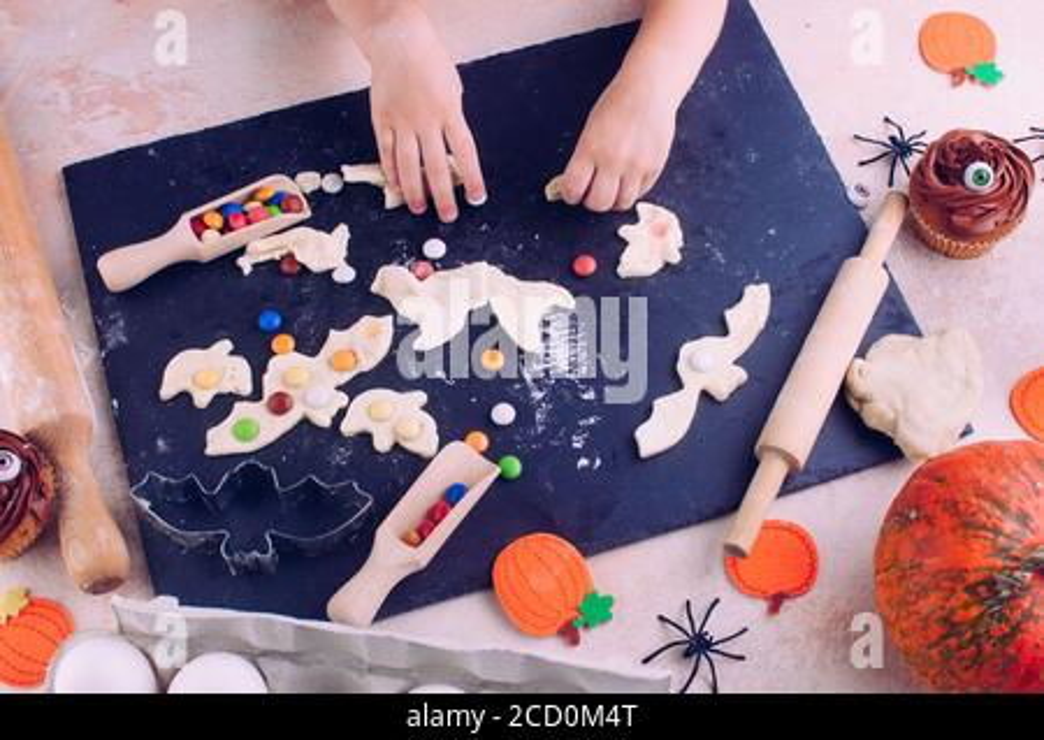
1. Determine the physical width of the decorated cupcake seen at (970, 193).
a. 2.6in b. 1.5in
a. 2.6in
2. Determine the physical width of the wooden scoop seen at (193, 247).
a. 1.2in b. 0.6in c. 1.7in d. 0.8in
a. 1.2in
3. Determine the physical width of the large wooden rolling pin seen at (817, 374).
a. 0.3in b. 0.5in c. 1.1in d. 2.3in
c. 1.1in
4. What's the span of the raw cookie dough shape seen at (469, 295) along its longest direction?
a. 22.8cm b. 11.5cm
b. 11.5cm
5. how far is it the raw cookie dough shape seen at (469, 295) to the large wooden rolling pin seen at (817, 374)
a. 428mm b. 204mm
b. 204mm
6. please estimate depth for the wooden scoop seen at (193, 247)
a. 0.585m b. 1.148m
b. 1.148m
